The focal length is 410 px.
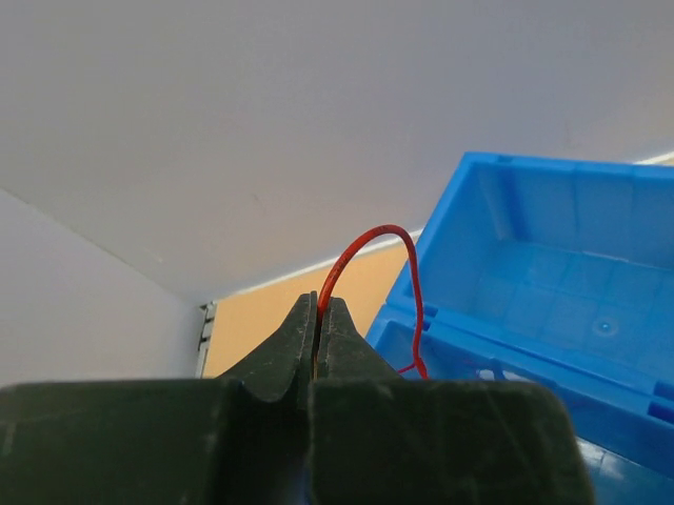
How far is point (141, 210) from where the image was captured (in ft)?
1.468

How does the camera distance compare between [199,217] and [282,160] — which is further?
[199,217]

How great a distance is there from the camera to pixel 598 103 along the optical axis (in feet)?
1.131

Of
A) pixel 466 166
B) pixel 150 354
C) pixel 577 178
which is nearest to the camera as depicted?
pixel 577 178

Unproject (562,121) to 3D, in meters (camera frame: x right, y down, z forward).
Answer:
(0.196, -0.121, 0.359)

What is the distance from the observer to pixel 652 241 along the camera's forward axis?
30.5cm

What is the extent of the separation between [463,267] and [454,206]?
0.060 m

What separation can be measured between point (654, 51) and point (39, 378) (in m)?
0.604

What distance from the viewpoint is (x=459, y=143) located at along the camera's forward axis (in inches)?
14.89

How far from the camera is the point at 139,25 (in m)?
0.292

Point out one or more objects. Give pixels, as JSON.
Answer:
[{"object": "red wire", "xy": [370, 231]}]

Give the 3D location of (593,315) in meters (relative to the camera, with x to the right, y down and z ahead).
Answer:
(0.205, 0.046, 0.330)

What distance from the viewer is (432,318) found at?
27.9cm

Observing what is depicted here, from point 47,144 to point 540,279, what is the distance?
0.466m

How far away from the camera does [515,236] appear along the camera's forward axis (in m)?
0.389

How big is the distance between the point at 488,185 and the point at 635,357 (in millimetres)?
170

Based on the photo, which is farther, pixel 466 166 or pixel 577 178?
pixel 466 166

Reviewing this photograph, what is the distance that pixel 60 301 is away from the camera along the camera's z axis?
437mm
